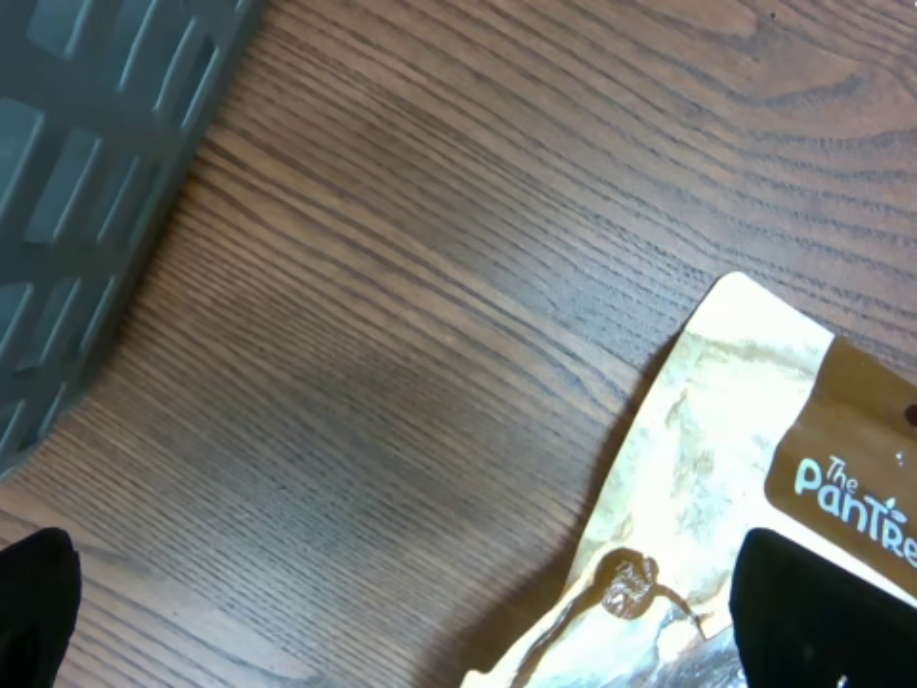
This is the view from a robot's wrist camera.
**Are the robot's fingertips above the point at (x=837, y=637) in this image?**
Yes.

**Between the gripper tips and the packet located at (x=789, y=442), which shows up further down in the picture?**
In the picture, the gripper tips appear further down.

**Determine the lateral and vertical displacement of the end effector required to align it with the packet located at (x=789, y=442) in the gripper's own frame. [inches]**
Go 5.1 inches right and 1.7 inches down.

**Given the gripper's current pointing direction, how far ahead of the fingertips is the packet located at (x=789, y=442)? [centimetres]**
Approximately 9.6 centimetres.

